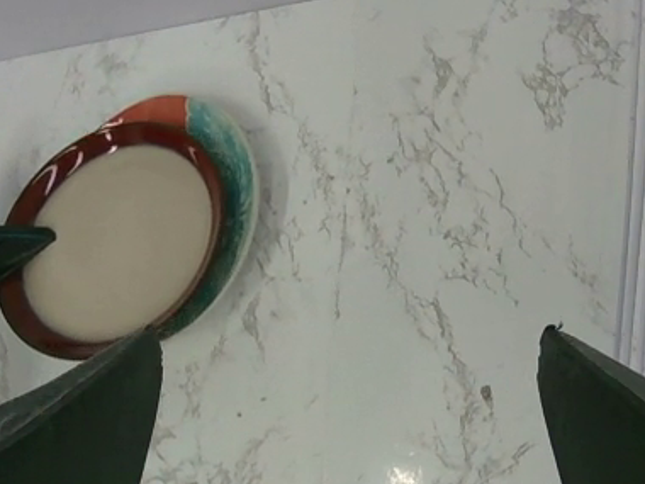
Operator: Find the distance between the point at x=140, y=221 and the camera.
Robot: Estimated at 54.5 cm.
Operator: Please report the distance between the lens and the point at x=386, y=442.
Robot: 43.9 cm from the camera.
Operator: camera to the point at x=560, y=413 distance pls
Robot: I'd estimate 13.1 cm.
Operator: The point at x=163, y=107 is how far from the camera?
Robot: Somewhere near 57.4 cm.
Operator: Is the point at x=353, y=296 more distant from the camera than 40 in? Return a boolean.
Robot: false
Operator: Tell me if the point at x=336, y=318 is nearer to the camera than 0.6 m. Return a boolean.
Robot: true
